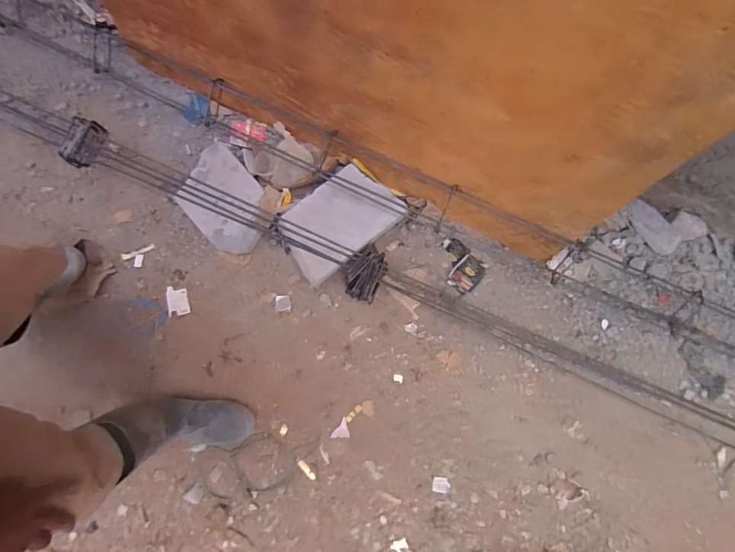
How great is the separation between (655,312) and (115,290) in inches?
55.18

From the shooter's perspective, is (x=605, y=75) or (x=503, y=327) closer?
(x=605, y=75)

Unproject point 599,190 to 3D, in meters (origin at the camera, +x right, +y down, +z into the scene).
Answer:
(0.476, -0.175, 0.879)

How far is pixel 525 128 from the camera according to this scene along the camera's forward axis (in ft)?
2.651

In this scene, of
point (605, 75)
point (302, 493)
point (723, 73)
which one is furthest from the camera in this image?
point (302, 493)

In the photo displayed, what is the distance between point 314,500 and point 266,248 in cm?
64.6

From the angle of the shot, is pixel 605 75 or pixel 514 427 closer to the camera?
pixel 605 75

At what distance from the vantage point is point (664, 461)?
1.089 m

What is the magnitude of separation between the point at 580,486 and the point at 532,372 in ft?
0.985

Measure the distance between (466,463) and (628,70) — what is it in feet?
3.011

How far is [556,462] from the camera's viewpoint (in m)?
1.090

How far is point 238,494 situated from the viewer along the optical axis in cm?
104.5

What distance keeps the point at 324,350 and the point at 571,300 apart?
67.4 centimetres

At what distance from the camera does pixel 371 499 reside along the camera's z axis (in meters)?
1.063

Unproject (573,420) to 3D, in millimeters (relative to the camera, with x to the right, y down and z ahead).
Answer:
(532, 374, 1107)

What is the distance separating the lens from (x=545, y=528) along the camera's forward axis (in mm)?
1066

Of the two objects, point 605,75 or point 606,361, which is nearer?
point 605,75

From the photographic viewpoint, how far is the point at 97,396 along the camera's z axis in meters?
1.050

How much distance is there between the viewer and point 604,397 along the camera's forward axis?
3.628 feet

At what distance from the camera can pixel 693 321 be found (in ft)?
3.629

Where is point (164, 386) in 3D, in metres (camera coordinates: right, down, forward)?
(-0.513, 0.279, 1.079)

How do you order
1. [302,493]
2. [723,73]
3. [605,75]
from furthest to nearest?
[302,493] > [605,75] > [723,73]

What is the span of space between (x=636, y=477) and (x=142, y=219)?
4.731 ft
